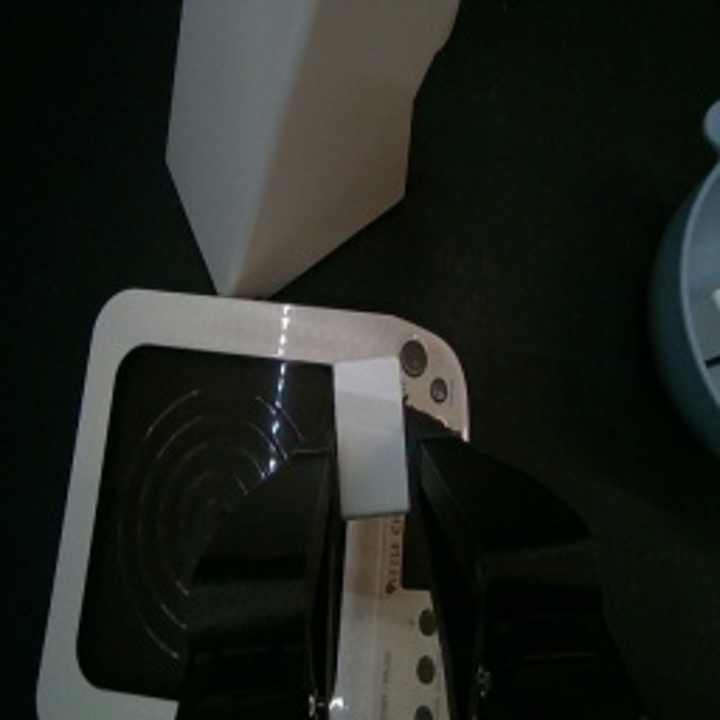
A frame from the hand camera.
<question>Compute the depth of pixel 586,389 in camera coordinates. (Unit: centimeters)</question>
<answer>22.7 centimeters.</answer>
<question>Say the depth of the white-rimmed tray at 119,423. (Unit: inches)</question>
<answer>8.3 inches.</answer>
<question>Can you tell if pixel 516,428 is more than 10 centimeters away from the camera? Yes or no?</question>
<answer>Yes.</answer>
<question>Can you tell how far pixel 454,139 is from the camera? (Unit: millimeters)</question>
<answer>249 millimeters.</answer>
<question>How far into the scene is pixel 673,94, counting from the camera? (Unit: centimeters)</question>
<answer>25.1 centimeters.</answer>
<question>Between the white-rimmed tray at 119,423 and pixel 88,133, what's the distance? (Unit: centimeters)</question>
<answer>12.7 centimeters.</answer>
